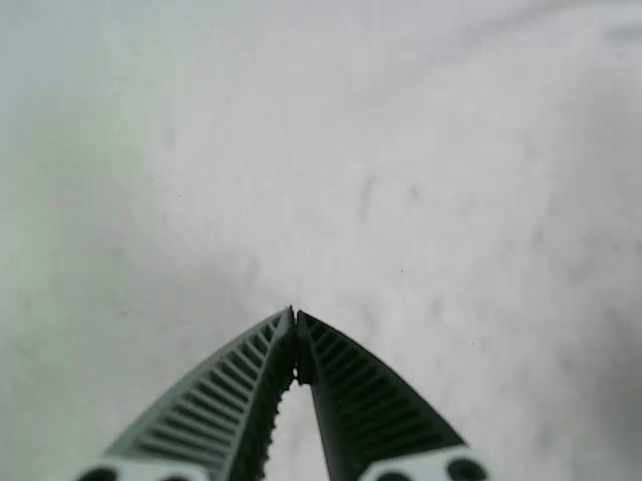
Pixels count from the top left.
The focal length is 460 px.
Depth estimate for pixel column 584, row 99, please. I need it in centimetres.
16.1cm.
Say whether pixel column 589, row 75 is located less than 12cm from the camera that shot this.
No.
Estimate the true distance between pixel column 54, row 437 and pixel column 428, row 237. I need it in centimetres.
14.8cm.
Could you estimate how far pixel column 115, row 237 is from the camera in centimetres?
16.8cm.
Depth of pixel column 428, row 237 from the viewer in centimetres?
15.8cm.
